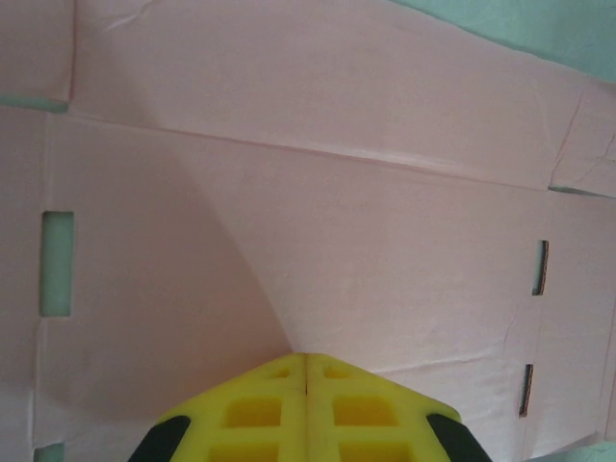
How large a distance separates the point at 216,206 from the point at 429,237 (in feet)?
0.20

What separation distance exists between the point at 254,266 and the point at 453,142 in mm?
68

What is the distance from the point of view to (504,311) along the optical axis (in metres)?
0.12

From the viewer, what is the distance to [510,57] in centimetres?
11.5

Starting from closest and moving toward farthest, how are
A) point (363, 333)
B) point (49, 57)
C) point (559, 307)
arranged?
point (49, 57) < point (363, 333) < point (559, 307)

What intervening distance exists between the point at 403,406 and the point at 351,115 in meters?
0.07

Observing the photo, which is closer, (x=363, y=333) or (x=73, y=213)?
(x=73, y=213)

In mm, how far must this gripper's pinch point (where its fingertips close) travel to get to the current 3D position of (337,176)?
49

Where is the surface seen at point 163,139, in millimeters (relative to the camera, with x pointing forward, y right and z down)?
(75, -28, -19)

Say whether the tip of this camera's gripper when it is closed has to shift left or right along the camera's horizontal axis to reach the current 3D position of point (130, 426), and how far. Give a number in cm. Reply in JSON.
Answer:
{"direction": "left", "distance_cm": 3.7}

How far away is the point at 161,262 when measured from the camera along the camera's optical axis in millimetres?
77

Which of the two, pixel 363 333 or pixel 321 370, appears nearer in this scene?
pixel 321 370

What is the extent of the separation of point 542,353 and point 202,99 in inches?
5.48

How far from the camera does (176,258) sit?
7.8 cm

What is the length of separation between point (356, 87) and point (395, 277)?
0.05 m

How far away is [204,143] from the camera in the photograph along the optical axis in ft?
0.26

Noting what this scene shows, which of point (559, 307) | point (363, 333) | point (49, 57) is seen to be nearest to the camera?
point (49, 57)

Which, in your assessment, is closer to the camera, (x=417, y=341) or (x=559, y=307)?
(x=417, y=341)

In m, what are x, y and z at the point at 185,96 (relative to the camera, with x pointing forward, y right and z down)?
(0.076, -0.024, -0.027)

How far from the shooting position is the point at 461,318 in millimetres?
116

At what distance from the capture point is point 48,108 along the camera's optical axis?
0.07 meters

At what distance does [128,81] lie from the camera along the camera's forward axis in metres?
0.07

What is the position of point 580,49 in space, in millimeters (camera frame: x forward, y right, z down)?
(132, 98, -65)

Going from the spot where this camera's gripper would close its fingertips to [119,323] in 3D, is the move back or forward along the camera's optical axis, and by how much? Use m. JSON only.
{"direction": "back", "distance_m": 0.018}

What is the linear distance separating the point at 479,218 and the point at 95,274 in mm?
104

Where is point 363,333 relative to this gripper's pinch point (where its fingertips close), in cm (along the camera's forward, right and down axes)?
(0.8, 1.5, -0.8)

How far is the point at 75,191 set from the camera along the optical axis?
0.07 m
